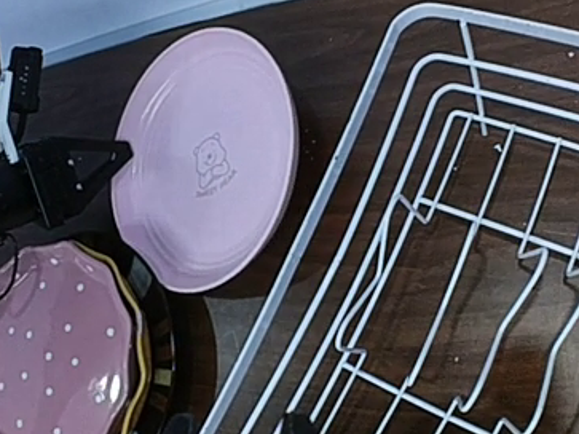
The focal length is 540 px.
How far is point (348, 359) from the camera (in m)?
0.323
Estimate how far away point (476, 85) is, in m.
0.310
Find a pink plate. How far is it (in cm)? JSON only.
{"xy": [201, 192], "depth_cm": 42.1}
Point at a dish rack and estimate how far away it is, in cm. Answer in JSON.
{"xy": [493, 145], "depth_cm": 32.5}
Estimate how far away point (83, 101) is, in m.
0.571
